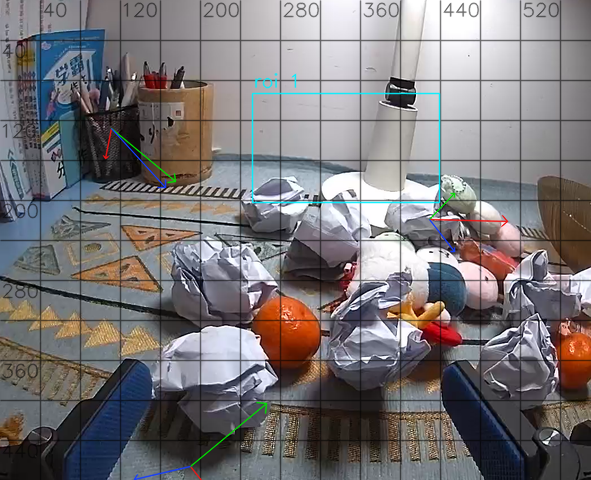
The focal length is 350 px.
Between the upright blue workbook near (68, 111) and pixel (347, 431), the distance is 46.1 cm.
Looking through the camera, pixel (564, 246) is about 28.2 cm away.
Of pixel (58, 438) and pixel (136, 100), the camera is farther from pixel (136, 100).
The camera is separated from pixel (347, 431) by 15.5 cm.
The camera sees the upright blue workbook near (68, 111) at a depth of 35.7 cm.
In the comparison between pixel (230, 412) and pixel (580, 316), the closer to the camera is pixel (230, 412).
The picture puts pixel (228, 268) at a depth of 19.2 cm.
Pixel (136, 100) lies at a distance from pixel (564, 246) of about 53.6 cm.
